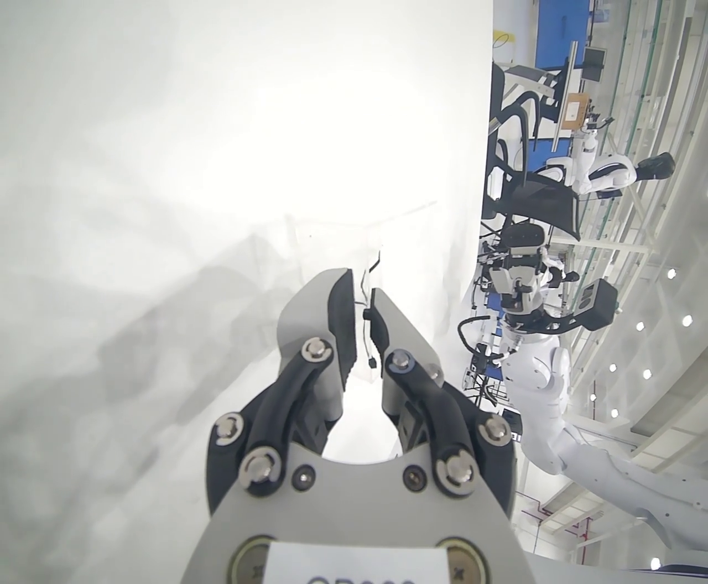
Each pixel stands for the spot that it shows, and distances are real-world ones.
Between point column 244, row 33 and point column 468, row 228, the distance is 0.444 m.
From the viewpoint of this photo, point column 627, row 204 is 4.515 m away.
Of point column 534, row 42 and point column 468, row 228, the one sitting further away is point column 534, row 42.
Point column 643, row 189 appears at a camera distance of 4.257 m.
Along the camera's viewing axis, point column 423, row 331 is 0.369 m out.
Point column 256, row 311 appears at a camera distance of 0.123 m.
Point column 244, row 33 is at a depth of 0.087 m.
